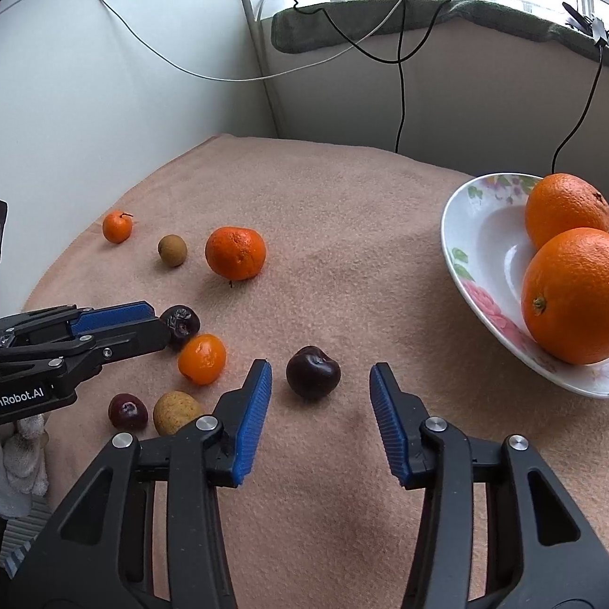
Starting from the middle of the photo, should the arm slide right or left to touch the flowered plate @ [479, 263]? right
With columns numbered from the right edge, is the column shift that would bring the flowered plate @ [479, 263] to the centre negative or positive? positive
